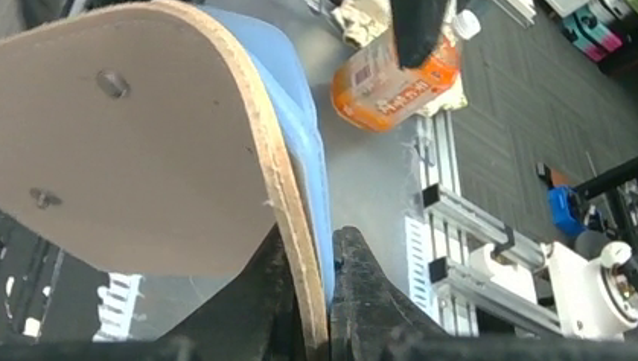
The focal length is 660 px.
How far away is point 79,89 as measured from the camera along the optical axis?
5.35 inches

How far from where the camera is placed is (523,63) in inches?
154.43

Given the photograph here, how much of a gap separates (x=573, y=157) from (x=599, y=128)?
2.346 ft

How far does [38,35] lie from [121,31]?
0.018 m

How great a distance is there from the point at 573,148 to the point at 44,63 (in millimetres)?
4050

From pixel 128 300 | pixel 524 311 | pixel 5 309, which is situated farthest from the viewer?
pixel 524 311

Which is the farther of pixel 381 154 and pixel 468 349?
pixel 381 154

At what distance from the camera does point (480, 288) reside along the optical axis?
861 millimetres

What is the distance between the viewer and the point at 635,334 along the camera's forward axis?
1000 mm

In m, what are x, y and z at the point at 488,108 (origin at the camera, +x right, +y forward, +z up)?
(0.846, 3.276, 0.360)

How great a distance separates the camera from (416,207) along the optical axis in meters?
0.876

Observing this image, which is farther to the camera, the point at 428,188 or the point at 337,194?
the point at 428,188

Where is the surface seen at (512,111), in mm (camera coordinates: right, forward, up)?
(1027, 3477, 366)

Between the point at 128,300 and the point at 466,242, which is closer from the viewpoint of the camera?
the point at 128,300

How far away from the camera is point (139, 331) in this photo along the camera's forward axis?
52.9 cm

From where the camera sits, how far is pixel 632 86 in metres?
5.335

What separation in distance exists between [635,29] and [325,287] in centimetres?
523.5

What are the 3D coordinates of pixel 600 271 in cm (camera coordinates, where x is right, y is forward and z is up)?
(41.8, 97.9, -13.5)

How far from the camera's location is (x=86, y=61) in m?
0.126

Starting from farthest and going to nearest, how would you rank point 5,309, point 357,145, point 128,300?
point 357,145, point 128,300, point 5,309

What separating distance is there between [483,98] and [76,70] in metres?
3.302

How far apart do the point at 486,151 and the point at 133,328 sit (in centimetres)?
269.5

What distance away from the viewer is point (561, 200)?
10.775 ft
